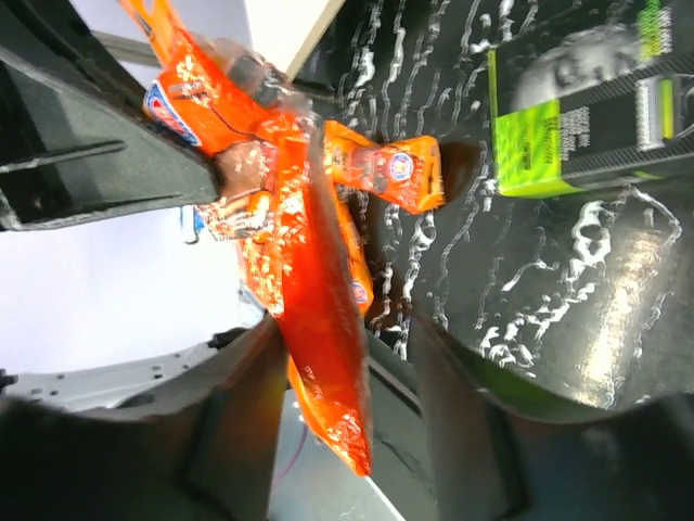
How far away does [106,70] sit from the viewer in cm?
15.2

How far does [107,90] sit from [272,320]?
100 mm

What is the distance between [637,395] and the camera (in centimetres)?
26.9

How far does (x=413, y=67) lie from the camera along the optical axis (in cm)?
42.1

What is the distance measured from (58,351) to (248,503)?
2.463ft

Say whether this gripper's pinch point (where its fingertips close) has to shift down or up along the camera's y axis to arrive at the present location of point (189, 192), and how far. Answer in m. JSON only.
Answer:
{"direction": "up", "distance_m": 0.043}

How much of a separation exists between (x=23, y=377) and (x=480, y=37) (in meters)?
0.517

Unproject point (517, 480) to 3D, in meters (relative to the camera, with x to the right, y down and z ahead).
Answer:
(0.022, 0.029, 0.056)

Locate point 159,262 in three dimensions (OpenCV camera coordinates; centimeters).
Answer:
(-32.7, -0.5, 72.2)

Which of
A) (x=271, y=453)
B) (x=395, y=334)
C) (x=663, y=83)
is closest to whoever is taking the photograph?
(x=271, y=453)

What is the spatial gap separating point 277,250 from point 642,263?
248mm

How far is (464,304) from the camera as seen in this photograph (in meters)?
0.381

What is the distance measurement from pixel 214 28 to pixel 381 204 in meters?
0.407

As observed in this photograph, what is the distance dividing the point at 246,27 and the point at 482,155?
1.606 feet

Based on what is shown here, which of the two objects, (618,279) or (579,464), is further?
(618,279)

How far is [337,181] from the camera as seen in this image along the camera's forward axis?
48.7 cm

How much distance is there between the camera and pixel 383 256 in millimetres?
471

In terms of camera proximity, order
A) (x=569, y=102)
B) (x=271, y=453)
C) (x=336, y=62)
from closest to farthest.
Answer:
(x=271, y=453), (x=569, y=102), (x=336, y=62)

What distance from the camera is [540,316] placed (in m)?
0.322

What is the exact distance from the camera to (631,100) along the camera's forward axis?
0.712 ft

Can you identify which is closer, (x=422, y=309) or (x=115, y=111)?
(x=115, y=111)

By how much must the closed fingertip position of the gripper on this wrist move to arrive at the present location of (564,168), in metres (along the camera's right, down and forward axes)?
(0.126, -0.076, 0.098)

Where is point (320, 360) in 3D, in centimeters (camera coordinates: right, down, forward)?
(-1.0, 3.0, 13.2)

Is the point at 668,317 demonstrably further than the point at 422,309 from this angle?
No

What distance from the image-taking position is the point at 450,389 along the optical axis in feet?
0.273

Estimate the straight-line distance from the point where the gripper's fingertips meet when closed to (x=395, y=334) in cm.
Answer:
32.0

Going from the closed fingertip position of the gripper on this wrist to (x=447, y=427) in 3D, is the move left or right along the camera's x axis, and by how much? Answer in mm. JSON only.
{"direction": "right", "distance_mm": 21}
